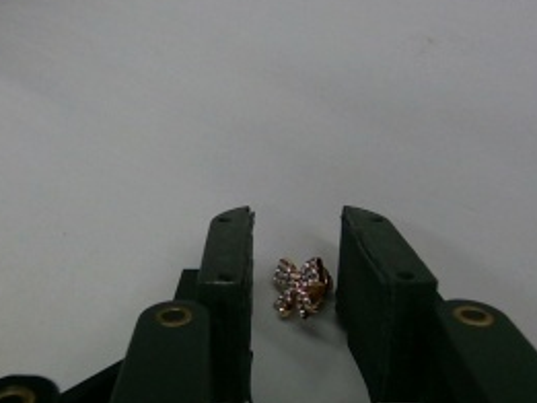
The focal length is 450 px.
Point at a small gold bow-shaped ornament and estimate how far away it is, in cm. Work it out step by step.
Pixel: (299, 286)
Opposite edges: (276, 287), (330, 287)
Size in pixels = 330 - 276 = 54 px
True size ≈ 1.1 cm
Distance from the camera = focal length · true size / size in pixels = 450 · 1.1 / 54 = 9.2 cm
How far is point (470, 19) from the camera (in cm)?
15.8
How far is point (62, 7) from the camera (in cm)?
16.9
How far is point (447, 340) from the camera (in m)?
0.063
